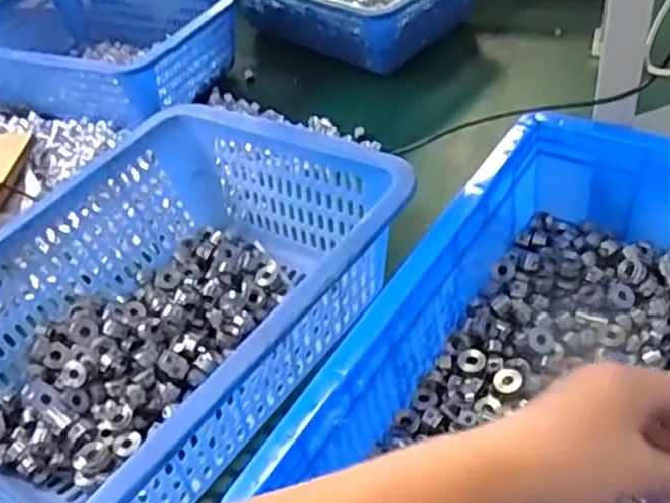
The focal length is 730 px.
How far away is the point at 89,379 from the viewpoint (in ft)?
1.839

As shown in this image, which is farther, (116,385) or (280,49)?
(280,49)

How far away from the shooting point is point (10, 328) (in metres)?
0.592

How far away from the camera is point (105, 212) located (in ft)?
2.083

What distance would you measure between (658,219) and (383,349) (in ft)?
0.903

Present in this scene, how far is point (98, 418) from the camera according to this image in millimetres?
549

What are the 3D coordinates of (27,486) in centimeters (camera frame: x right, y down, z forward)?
(-22.0, 16.9, 53.2)

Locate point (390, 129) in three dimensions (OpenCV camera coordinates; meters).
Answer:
(0.062, -0.132, 0.812)

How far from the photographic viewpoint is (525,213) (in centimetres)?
62.1

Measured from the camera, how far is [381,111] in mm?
844

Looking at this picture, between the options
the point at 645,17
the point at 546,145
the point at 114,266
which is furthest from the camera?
the point at 114,266

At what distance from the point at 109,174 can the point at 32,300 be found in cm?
12.0

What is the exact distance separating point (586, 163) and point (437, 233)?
0.518 ft

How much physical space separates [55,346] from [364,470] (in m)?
0.354

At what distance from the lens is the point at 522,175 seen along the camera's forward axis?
586 millimetres

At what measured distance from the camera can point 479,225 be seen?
0.535m

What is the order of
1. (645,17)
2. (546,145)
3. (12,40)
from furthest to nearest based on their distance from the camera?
1. (12,40)
2. (546,145)
3. (645,17)

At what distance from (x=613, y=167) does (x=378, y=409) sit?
0.270 m

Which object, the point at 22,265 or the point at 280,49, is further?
the point at 280,49

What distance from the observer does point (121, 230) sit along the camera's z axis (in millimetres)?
649

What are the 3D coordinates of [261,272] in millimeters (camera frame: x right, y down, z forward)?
(-61, 19, 625)

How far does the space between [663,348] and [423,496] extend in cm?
26.8

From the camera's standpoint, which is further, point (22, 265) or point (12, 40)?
point (12, 40)
